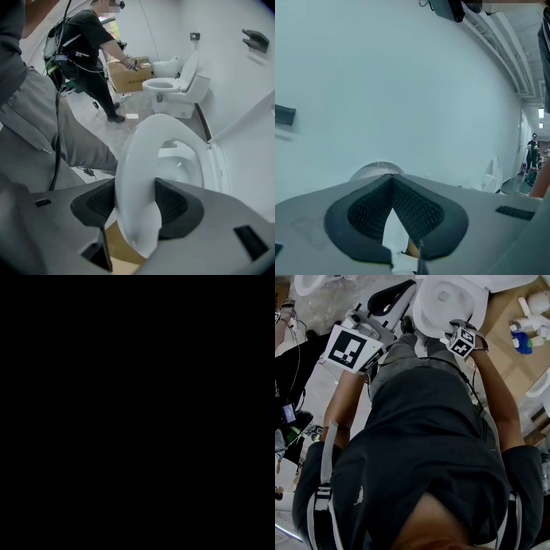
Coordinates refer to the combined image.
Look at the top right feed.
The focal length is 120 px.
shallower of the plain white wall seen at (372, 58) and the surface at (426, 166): the plain white wall seen at (372, 58)
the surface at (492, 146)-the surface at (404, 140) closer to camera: the surface at (404, 140)
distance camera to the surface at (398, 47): 68.0cm
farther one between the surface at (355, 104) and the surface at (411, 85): the surface at (411, 85)
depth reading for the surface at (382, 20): 57.6cm
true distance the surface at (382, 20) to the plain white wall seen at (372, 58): 35.5cm
